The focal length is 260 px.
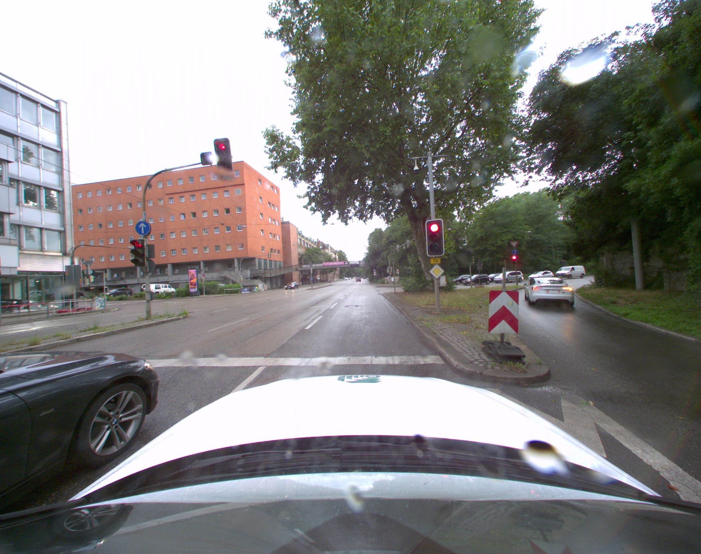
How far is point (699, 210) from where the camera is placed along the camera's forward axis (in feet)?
23.2

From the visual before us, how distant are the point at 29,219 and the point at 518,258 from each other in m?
72.9

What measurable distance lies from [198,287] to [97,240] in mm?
41444

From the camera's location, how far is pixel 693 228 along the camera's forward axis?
29.0 feet

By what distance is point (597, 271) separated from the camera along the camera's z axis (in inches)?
790

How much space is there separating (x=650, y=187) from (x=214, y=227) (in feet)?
212

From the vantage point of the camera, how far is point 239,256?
186 feet

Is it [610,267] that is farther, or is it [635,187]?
[610,267]

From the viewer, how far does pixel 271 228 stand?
222ft

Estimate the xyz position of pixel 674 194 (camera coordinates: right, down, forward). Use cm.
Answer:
(763, -191, 627)

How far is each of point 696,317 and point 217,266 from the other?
224ft

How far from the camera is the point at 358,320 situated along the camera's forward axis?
942 cm

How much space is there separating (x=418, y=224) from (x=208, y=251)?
51.5m

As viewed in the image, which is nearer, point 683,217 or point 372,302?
point 683,217

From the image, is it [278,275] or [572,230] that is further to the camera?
[278,275]

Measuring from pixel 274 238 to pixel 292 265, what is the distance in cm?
861

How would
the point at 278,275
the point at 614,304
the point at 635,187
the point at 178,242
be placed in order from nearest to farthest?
1. the point at 635,187
2. the point at 614,304
3. the point at 178,242
4. the point at 278,275

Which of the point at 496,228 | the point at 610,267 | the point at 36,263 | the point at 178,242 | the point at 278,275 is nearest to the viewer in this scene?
the point at 610,267

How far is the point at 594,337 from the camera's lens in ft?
21.8

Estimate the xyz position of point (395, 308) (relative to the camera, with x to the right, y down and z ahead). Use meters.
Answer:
(1.89, 1.54, 12.32)

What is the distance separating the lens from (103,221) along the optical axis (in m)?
62.5

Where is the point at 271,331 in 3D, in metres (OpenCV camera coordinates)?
(-2.55, 1.67, 7.95)

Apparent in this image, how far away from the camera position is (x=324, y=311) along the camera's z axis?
494 inches
